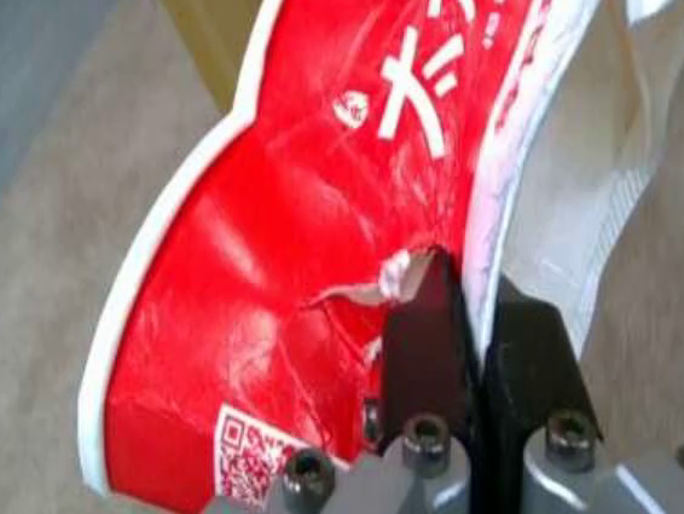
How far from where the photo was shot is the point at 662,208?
44.7cm

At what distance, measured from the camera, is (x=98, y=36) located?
1179mm

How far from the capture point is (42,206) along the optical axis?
0.898 meters

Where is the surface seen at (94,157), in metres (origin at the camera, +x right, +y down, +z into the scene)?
(-0.360, -0.108, 0.913)

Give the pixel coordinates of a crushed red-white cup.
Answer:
[335, 185]

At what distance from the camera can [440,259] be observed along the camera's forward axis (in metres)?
0.138

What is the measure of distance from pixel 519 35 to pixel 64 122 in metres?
1.035

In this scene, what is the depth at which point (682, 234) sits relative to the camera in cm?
42.8

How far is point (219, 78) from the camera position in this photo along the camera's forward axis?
52.9 cm

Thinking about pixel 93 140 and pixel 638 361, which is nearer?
pixel 638 361

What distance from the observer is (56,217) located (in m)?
0.862

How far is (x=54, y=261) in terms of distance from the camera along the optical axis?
79.9 centimetres

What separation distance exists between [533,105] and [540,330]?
1.34 inches

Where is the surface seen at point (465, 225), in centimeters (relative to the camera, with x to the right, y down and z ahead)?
(2.8, -0.5, 13.2)

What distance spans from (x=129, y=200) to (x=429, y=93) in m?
0.716

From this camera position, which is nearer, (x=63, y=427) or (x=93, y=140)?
(x=63, y=427)

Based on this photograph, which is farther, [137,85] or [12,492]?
[137,85]

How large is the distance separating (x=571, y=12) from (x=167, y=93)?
883 millimetres
